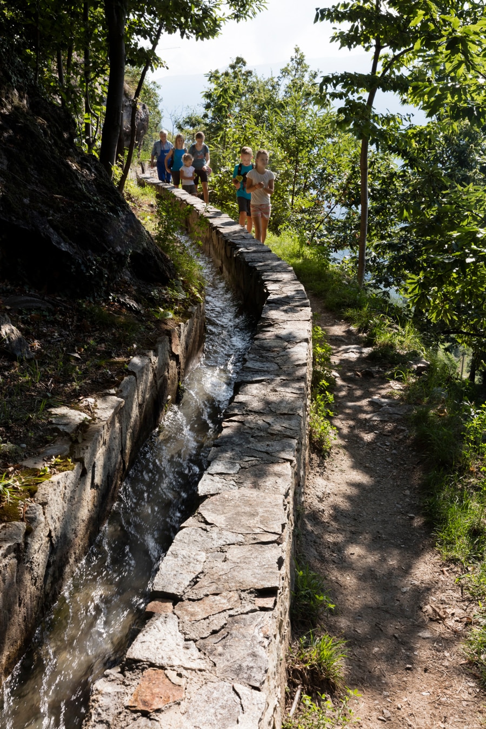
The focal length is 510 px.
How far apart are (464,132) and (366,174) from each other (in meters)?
6.15

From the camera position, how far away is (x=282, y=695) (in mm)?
2121

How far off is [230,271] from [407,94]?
3.55m

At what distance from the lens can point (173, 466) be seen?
3.83 meters

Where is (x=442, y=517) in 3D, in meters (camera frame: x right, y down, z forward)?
(1.33, 1.02, 3.38)

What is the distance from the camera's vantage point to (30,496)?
2.36 metres

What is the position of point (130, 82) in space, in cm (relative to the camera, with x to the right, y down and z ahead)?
(-459, -1152, 2069)

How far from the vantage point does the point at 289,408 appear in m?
3.60

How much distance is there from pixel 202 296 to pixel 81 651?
433 cm

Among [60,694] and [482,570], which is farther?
[482,570]

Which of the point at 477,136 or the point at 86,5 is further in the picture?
the point at 477,136

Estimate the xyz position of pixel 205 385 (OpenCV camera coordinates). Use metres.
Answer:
(-0.37, 0.21, 5.07)

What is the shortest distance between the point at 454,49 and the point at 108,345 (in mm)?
3717

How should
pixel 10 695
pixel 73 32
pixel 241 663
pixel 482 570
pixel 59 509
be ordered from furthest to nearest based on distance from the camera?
pixel 73 32, pixel 482 570, pixel 59 509, pixel 10 695, pixel 241 663

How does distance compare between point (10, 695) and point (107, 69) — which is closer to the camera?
point (10, 695)

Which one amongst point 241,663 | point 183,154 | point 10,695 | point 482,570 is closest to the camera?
point 241,663

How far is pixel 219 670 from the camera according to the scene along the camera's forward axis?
5.74 ft

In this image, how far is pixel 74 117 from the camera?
22.2 feet

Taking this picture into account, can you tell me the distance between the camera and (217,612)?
2008 mm

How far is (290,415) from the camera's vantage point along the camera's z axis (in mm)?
3518

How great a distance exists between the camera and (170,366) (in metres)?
4.45

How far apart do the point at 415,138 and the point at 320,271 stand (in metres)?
2.55

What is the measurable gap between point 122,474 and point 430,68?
4.90m
